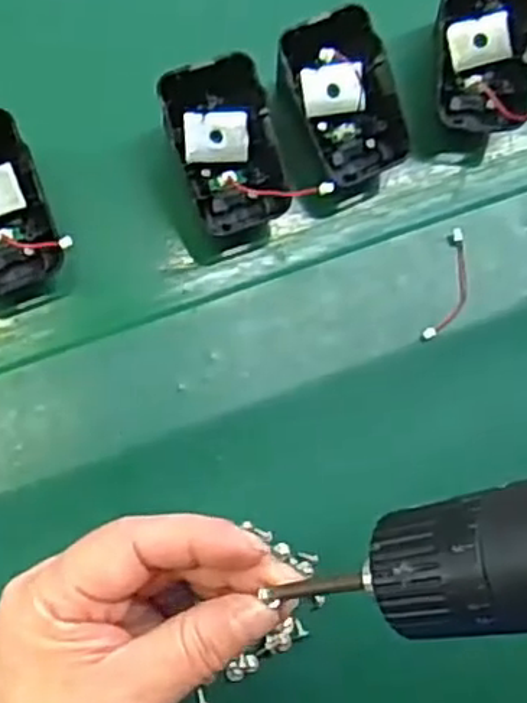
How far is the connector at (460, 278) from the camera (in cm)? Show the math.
Opposite edges: (460, 227), (429, 341)
True size ≈ 5.3 cm
Apparent size = √((460 - 429)² + (341 - 227)²) = 118 px
Focal length ≈ 860 px
Depth = focal length · true size / apparent size = 860 · 5.3 / 118 = 38.6 cm
